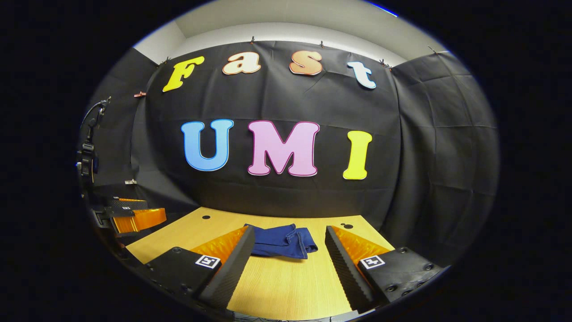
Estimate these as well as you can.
Between the jeans at [282, 242] and the spot at [211, 94], the object deeper in the scene is the spot at [211, 94].
The estimated depth of the spot at [340, 108] from the camera is 70.7 cm.
The Euclidean distance from the spot at [340, 108] to the jeans at [282, 242] measures 82.1 cm.
The spot at [256, 144] is at a depth of 71.3 cm.
In the real scene, the spot at [211, 94] and the spot at [256, 144] are separated by 47.2 cm, point to point.
The distance from the camera to the spot at [247, 188] is 75.7 cm.
